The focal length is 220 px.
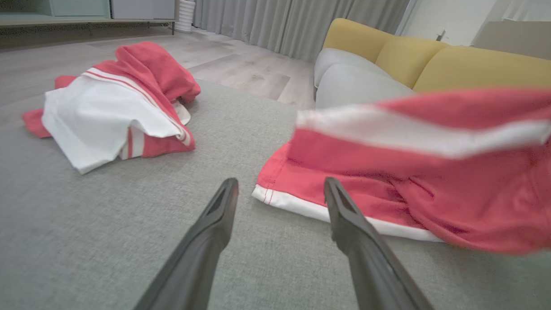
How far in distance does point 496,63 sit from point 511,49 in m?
0.550

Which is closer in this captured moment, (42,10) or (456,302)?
(456,302)

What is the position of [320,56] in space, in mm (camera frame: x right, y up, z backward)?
(449, 966, -2205)

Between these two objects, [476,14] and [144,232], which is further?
[476,14]

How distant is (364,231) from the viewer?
0.072 m

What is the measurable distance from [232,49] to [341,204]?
307.4cm

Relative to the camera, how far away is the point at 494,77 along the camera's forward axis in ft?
2.819

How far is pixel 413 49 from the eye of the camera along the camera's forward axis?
5.494ft

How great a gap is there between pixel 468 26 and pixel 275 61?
6.294 ft

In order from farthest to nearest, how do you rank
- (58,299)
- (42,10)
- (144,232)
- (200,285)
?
(42,10) → (144,232) → (58,299) → (200,285)

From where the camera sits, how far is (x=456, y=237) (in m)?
0.183

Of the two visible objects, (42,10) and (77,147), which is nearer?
(77,147)

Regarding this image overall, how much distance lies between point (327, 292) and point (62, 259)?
17.2 centimetres

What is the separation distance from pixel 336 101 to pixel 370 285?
823 mm

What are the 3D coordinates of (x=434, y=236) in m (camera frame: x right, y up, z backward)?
(0.152, -0.078, -0.199)

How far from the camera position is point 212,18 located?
348.0 cm

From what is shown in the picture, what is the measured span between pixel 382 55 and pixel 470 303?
2684 mm

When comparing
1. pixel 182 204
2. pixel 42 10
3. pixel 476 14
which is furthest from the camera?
pixel 476 14

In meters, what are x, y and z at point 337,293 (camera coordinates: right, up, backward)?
(0.044, -0.098, -0.148)

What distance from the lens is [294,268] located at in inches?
6.14

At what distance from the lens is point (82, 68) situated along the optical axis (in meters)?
1.239

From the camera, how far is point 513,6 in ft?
4.312

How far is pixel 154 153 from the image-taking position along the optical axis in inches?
8.31
